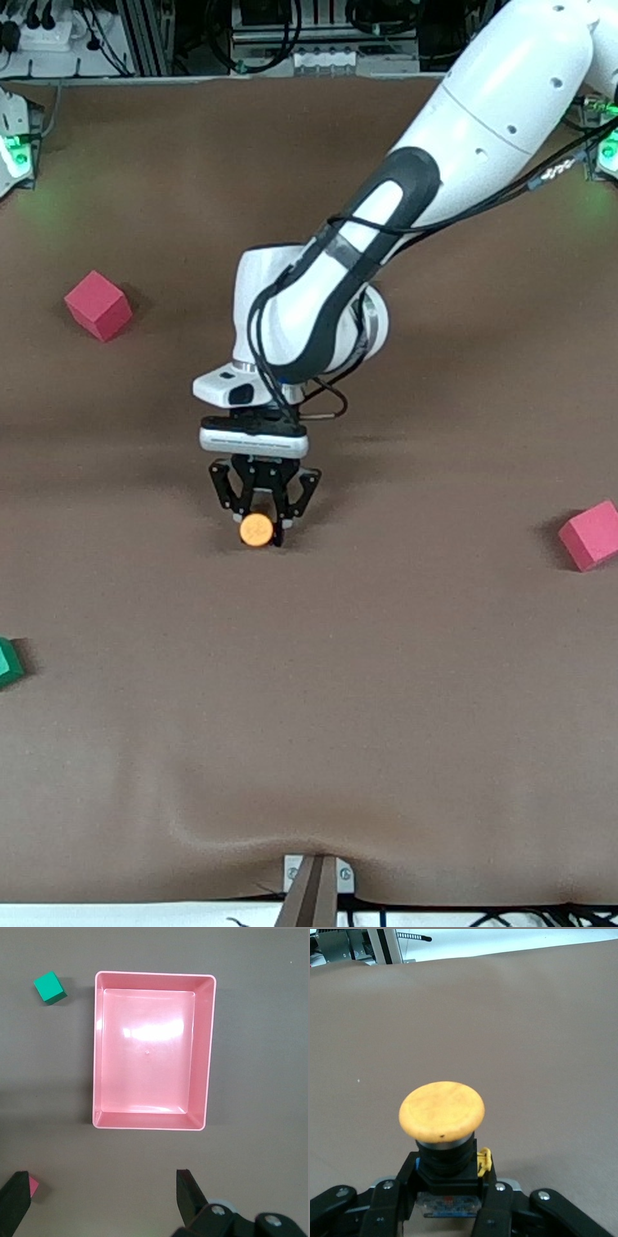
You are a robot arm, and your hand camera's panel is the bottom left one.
Q: side-to-side offset of the pink tray at x=99, y=1050 from fingertips
Answer in mm. Reply in plain English.
A: About 33mm to the left.
Q: In the gripper's own coordinates, how far up or down is the pink tray at x=99, y=1050 from its approach axis (mm)? Reply in plain English.
A: I'd say 86mm up.
Q: Range to the pink tray at x=99, y=1050 (mm)? Reply in plain English.
A: Roughly 577mm from the viewpoint.
